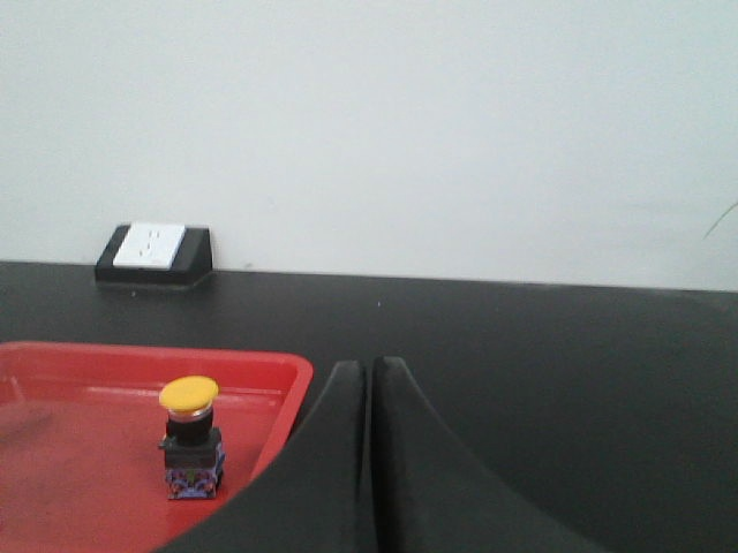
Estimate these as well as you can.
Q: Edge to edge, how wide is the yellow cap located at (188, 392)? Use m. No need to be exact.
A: 0.04m
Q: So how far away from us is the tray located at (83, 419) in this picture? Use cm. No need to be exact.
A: 50cm
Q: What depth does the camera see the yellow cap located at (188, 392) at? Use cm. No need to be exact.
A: 39cm
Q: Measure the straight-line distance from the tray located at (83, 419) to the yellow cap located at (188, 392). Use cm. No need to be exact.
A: 17cm
